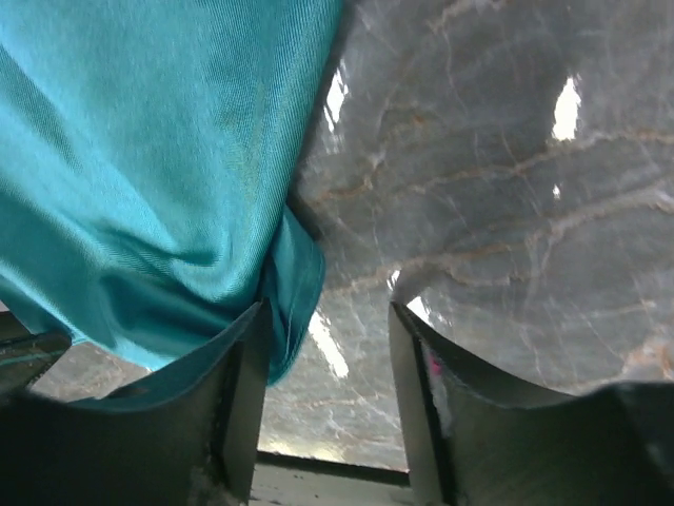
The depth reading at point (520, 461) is 52 millimetres.
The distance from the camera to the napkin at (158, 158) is 134 millimetres.
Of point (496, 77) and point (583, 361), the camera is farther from point (583, 361).
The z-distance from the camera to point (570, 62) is 90 millimetres.
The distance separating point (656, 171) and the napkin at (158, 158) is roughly 140 millimetres.
